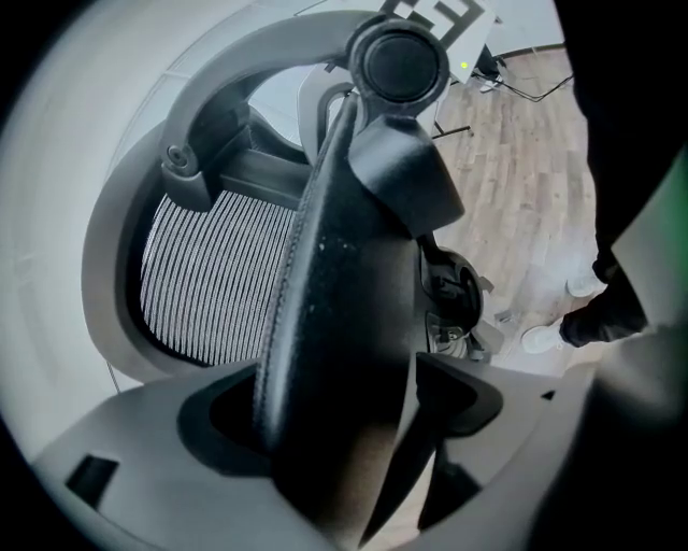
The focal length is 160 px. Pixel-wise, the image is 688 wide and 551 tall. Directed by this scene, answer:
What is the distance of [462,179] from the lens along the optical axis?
981 millimetres

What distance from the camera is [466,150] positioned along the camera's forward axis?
97.5 cm

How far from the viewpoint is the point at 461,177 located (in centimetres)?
99.0

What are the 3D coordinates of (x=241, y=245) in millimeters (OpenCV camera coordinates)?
(-136, -39, 190)

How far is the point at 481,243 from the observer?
80.1 cm

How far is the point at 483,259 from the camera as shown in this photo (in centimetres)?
77.1

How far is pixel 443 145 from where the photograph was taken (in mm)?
1179

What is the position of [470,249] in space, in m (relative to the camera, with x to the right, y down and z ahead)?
(0.778, -0.163, 0.850)

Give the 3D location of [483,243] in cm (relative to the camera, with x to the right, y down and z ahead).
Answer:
(83.0, -19.0, 78.8)

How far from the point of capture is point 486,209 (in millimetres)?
800

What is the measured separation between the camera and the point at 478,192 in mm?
859

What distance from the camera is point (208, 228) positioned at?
0.587ft
